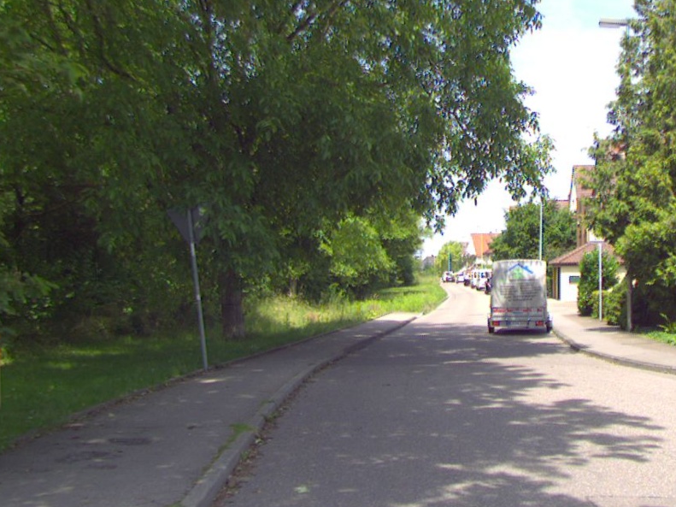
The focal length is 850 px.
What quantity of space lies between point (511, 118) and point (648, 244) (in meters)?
5.79

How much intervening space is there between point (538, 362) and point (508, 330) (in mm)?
9322

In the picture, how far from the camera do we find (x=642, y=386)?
1261 cm

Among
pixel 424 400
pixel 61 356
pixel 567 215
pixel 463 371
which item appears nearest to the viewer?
pixel 424 400

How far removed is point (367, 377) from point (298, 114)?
5659mm

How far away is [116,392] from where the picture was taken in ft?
35.4

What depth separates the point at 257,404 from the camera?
1006 cm

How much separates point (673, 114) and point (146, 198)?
11935mm

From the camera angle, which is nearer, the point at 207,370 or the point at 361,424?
the point at 361,424

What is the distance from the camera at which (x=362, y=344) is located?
2094cm

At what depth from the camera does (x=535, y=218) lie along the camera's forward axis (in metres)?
70.3

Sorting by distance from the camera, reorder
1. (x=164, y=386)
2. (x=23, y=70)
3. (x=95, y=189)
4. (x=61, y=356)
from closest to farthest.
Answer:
(x=23, y=70) → (x=164, y=386) → (x=95, y=189) → (x=61, y=356)

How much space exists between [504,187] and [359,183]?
5.07m

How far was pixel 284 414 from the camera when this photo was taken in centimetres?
992

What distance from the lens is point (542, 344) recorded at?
19.8 m

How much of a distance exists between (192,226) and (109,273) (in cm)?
1886

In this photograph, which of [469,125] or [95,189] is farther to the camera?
[469,125]

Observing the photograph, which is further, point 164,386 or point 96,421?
point 164,386

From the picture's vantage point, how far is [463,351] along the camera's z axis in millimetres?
18248

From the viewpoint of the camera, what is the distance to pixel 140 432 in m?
8.13

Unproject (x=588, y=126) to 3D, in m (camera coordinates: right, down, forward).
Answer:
(6.58, -3.18, 21.99)

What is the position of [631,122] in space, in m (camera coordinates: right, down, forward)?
(7.53, -3.22, 21.44)

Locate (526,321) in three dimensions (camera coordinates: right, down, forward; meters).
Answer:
(5.44, 1.91, 24.11)
